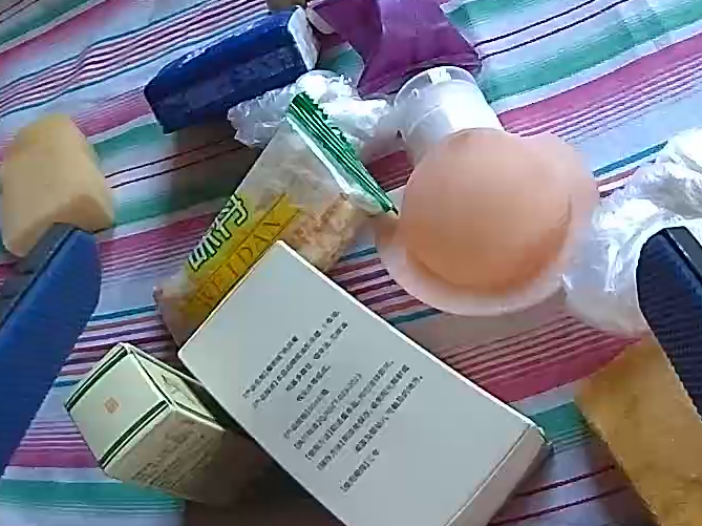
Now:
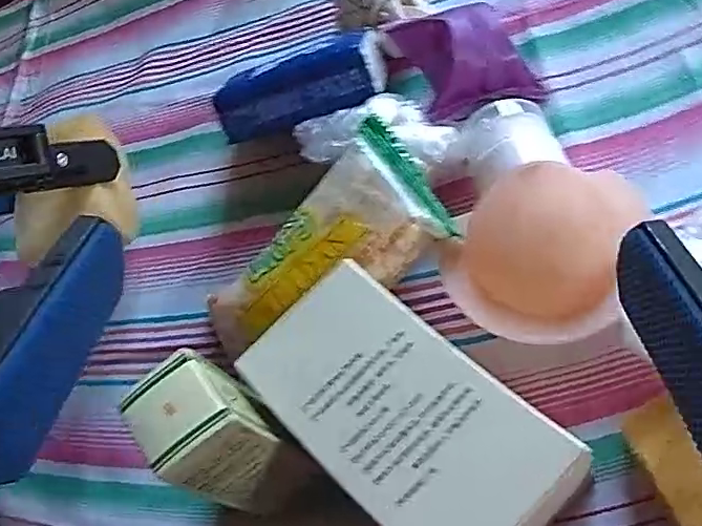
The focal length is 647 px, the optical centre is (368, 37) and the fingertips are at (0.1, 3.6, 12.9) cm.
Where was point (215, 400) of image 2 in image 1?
[155, 392]
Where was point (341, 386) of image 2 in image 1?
[280, 371]
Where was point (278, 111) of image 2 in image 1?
[208, 97]
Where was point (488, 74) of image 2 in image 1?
[418, 43]
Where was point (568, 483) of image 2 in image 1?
[519, 459]
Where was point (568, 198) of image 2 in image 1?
[503, 165]
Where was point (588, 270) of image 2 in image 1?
[525, 238]
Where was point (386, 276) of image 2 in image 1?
[323, 256]
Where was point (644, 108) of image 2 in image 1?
[581, 68]
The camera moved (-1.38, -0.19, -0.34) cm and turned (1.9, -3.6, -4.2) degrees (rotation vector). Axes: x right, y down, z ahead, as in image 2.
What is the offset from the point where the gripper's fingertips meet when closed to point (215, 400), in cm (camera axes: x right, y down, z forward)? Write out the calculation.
In image 1: (155, 392)
Lens distortion: too large to triangulate
Estimated depth ≈ 14.9 cm
Right of the camera ≈ -4.1 cm
Down from the camera ≈ 9.6 cm
From the fingertips = (right, down, depth) - fingertips = (-4.1, 9.6, 14.9) - (0.1, 3.6, 12.9) = (-4.2, 6.0, 2.0) cm
Between the fingers? no
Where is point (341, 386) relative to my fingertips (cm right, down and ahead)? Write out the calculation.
In image 1: (280, 371)
Lens distortion: too large to triangulate
Estimated depth ≈ 16.2 cm
Right of the camera ≈ -0.7 cm
Down from the camera ≈ 9.8 cm
From the fingertips = (right, down, depth) - fingertips = (-0.7, 9.8, 16.2) - (0.1, 3.6, 12.9) = (-0.8, 6.2, 3.3) cm
Between the fingers? no
